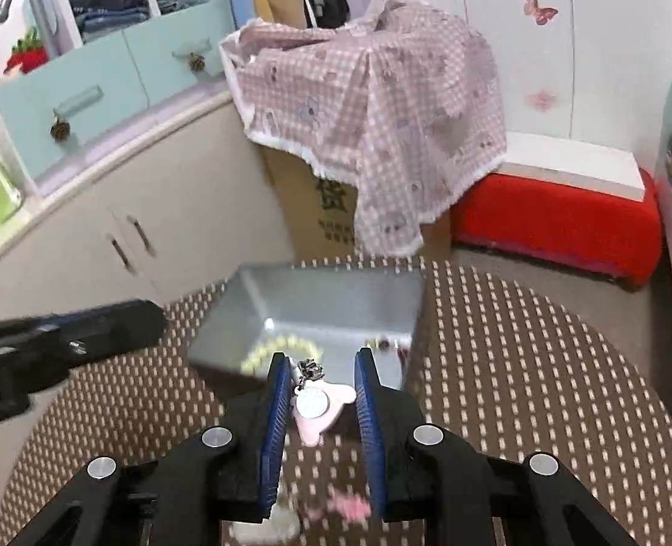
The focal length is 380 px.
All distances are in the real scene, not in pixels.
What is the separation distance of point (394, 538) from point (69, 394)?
0.33 metres

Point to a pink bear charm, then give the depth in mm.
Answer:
[317,407], 117 mm

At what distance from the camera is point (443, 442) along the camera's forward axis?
0.08 metres

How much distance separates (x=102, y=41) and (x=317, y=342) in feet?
3.00

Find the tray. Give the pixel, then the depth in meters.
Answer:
[326, 302], 0.287 meters

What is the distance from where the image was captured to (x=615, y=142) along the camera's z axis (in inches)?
42.15

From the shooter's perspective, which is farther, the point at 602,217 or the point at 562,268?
the point at 562,268

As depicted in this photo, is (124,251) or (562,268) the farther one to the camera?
(562,268)

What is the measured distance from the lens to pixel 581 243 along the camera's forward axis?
42.33 inches

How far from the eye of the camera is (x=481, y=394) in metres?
0.24

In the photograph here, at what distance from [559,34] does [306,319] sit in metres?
1.35

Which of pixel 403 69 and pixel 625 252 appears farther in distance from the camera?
pixel 625 252

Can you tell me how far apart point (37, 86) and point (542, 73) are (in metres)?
1.54

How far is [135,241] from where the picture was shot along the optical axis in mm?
817

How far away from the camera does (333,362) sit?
28.1 cm

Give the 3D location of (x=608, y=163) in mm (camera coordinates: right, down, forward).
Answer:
(931, -371, 1002)

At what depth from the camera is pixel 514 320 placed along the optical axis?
0.28 metres

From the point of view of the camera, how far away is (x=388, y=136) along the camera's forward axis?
0.77 meters

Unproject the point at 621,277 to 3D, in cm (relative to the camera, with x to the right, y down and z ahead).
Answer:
(107.5, 1.4, 112.2)
